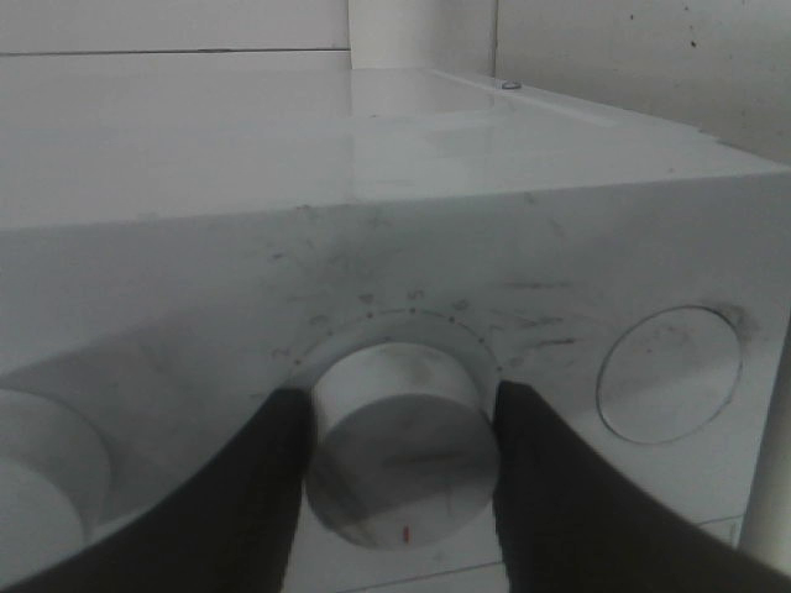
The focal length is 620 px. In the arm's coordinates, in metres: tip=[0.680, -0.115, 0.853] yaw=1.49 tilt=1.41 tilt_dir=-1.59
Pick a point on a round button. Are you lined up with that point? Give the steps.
Round button: at (668, 377)
Going straight down, the gripper lands at: (396, 432)
Gap right in the picture ≈ -0.009 m, after correcting for the viewing angle (in raw pixels, the point is right of the landing spot)
Gap up in the picture ≈ 0.000 m
Picture right, in the arm's axes = (cos(yaw), sin(yaw)) = (cos(1.49), sin(1.49)) = (0.081, 0.997)
Picture up, in the arm's axes = (-sin(yaw), cos(yaw)) = (-0.997, 0.081)
Move = gap right × picture right + gap up × picture up = -0.009 × (0.081, 0.997) + 0.000 × (-0.997, 0.081) = (-0.001, -0.009) m
Goal = tip + move = (0.680, -0.115) + (-0.001, -0.009) = (0.679, -0.124) m
Length of the move = √((-0.001)² + (-0.009)²) = 0.009 m
Lined up (within 0.02 m)? 0.009 < 0.02, so yes
